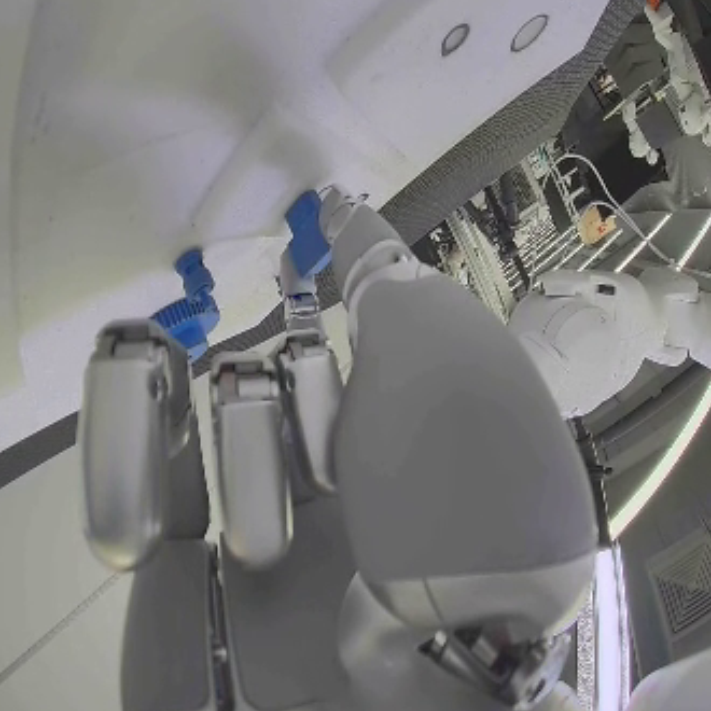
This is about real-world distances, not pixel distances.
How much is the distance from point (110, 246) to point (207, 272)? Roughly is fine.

Around 5 centimetres.

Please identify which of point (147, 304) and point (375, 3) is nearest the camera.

Point (375, 3).

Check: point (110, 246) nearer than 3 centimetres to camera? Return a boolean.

False

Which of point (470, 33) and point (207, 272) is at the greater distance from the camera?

Point (207, 272).

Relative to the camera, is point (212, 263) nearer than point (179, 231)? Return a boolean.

False

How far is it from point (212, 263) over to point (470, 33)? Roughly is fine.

Around 14 centimetres.

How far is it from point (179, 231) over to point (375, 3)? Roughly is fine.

Around 9 centimetres.

